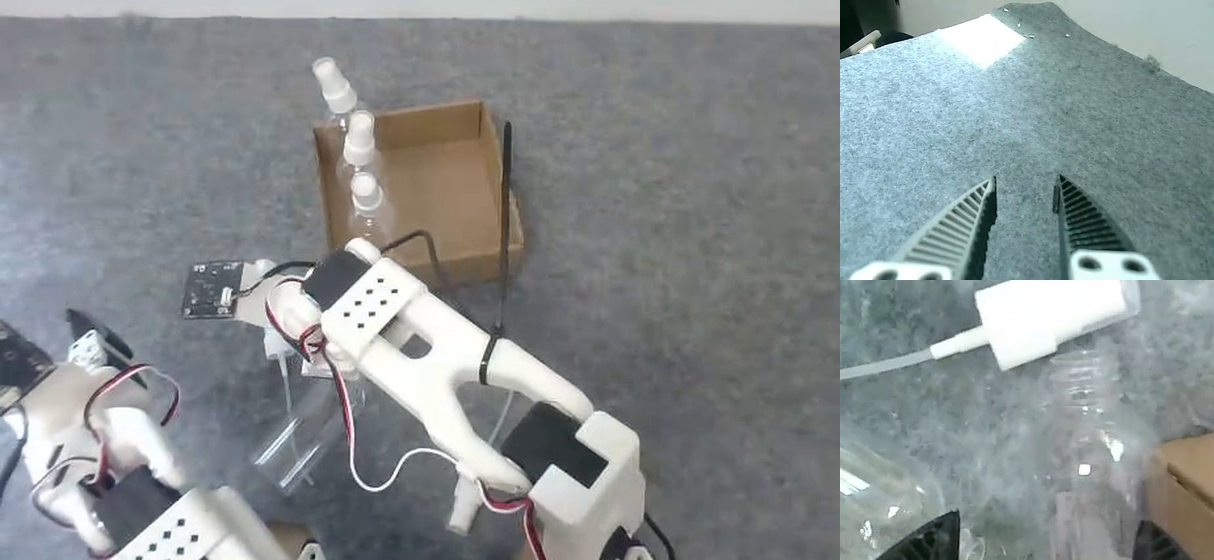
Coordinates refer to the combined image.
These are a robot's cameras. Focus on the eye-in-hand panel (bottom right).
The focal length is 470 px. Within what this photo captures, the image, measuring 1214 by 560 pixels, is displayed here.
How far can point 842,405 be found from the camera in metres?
0.144

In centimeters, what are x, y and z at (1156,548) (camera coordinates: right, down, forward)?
(3.2, 3.2, 11.7)

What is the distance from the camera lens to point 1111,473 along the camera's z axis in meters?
0.158

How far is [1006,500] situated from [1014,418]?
0.029m

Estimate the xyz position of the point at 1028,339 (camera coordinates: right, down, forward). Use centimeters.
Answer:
(0.0, -2.3, 13.4)

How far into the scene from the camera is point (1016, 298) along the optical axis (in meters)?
0.132

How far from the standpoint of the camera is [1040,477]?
6.17 inches

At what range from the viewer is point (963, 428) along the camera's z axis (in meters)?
0.150

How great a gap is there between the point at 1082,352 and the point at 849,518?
0.093 metres

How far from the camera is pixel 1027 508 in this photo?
15.9cm

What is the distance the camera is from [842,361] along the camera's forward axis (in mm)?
141

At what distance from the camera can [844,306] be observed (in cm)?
13.8

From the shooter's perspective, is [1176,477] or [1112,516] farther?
[1112,516]

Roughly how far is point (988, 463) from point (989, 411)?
17mm

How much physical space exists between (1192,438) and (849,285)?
0.118 meters
